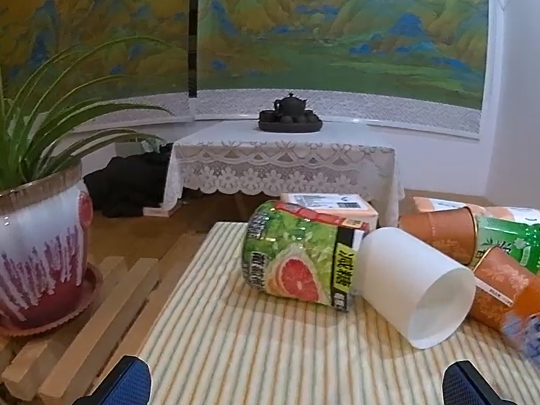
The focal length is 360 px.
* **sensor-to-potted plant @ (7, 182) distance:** 0.240 metres
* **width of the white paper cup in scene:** 0.068 metres
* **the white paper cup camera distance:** 0.241 metres
